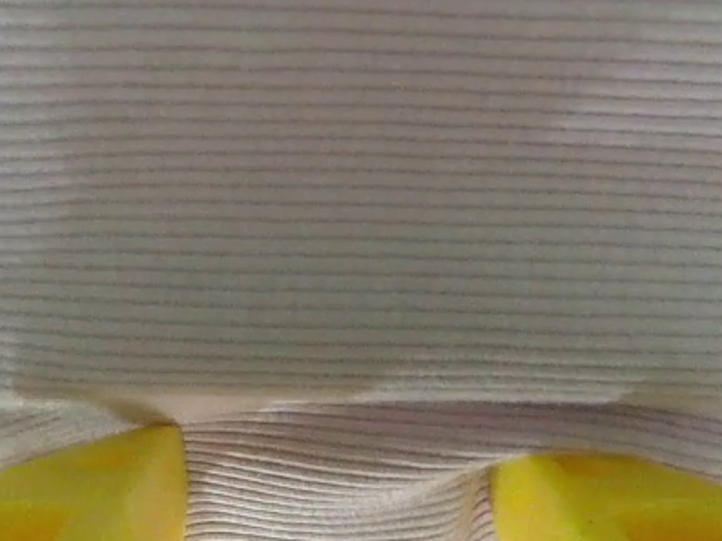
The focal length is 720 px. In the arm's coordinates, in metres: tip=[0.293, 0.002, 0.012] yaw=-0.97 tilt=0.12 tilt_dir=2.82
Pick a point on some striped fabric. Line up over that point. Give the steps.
Striped fabric: pixel (438, 104)
Going straight down, the gripper lands at: (341, 466)
Error right in the image ≈ 0.009 m
Error up in the image ≈ 0.051 m
Image right, in the arm's axes = (cos(yaw), sin(yaw)) = (cos(-0.97), sin(-0.97)) = (0.565, -0.825)
Image up, in the arm's axes = (-sin(yaw), cos(yaw)) = (0.825, 0.565)
Move = error right · image right + error up · image up = 0.009 · (0.565, -0.825) + 0.051 · (0.825, 0.565) = (0.047, 0.021) m
Goal = tip + move = (0.293, 0.002) + (0.047, 0.021) = (0.340, 0.023) m
Length of the move = √(0.047² + 0.021²) = 0.051 m
Already lined up (within 0.02 m)? 0.051 ≥ 0.02, so no
